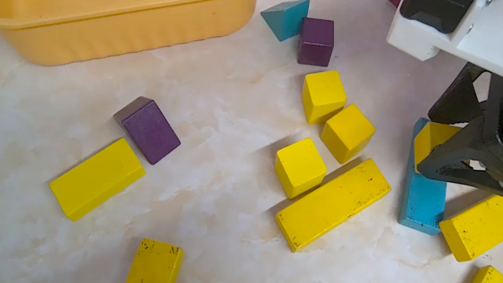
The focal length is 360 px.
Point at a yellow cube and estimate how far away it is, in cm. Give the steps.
Pixel: (349, 130)
Opposite edges: (329, 148), (365, 118)
Span in pixels = √((365 - 329)² + (148 - 118)²) = 47 px
Actual span ≈ 3.8 cm
Depth = focal length · actual span / span in pixels = 360 · 3.8 / 47 = 29.1 cm
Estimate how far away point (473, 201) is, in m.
0.306
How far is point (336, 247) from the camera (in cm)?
28.0
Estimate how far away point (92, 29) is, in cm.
28.7
